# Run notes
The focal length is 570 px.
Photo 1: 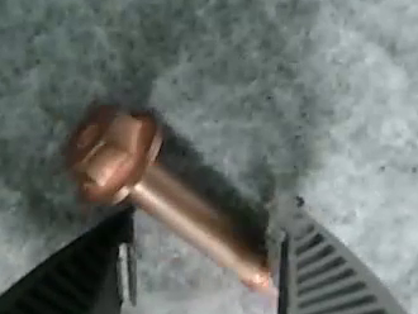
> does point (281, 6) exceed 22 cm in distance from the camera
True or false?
False.
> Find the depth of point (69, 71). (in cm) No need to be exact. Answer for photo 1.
10 cm.
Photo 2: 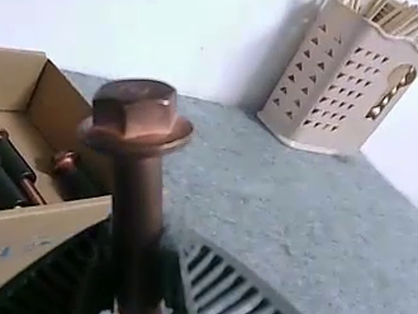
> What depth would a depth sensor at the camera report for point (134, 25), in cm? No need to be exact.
54 cm.
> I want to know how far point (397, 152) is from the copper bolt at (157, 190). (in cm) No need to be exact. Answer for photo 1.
6 cm.
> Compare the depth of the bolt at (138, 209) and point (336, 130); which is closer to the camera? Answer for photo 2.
The bolt at (138, 209).
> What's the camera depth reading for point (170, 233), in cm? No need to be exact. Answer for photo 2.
12 cm.
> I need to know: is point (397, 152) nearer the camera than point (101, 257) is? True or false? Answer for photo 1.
False.
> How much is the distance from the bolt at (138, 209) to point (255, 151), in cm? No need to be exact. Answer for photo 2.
49 cm.
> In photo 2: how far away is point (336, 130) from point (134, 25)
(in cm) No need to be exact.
29 cm.
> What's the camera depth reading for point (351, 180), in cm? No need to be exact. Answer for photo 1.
13 cm.
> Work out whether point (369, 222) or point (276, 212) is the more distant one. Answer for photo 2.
Point (369, 222).
